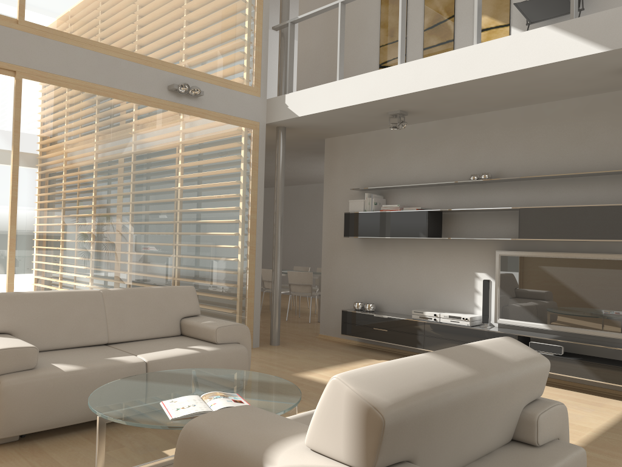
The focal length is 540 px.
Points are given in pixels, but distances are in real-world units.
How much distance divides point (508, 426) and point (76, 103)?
4481 mm

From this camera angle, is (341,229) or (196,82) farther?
(341,229)

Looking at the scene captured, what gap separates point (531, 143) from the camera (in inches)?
211

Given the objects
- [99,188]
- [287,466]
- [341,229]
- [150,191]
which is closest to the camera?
[287,466]

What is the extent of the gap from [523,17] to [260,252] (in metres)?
3.80

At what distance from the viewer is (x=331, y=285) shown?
7172 millimetres

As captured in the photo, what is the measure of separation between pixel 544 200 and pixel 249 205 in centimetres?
321

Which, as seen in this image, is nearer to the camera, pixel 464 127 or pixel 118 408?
pixel 118 408

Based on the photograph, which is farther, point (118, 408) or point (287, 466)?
point (118, 408)

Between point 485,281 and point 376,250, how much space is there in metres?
1.55

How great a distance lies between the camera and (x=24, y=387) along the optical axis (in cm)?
319

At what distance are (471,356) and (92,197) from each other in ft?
13.3

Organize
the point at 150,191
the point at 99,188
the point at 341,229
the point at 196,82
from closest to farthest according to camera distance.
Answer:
the point at 99,188, the point at 150,191, the point at 196,82, the point at 341,229

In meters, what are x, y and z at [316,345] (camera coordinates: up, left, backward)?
(-1.39, -0.07, -6.69)

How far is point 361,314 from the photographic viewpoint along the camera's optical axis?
642 cm

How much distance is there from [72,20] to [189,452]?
437cm

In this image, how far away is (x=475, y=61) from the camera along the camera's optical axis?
4609mm

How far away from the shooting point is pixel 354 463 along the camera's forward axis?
1.61 m

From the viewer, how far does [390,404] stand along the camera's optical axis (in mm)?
1600

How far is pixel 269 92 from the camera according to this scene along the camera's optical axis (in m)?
10.5

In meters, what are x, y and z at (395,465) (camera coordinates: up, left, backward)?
(-0.71, -0.26, -1.66)

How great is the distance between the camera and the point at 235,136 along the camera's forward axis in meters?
6.22

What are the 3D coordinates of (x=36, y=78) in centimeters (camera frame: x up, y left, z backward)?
(135, 239, -469)
